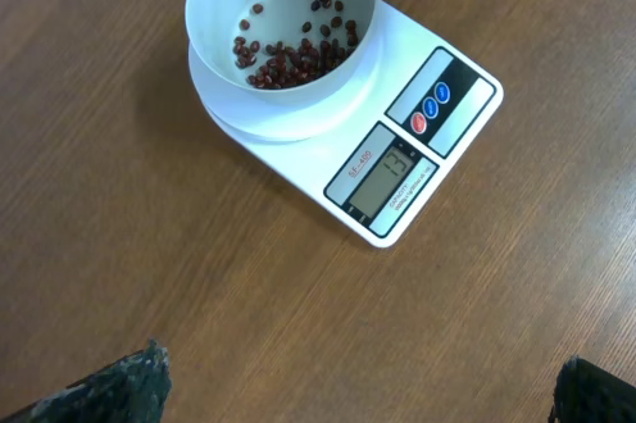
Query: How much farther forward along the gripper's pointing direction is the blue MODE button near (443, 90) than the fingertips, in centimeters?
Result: 25.0
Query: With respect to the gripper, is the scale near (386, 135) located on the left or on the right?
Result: right
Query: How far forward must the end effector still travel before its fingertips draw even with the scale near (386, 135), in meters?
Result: 0.231
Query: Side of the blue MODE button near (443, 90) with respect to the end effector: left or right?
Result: right
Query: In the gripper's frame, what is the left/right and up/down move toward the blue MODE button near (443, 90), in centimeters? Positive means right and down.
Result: [5.5, -3.0]
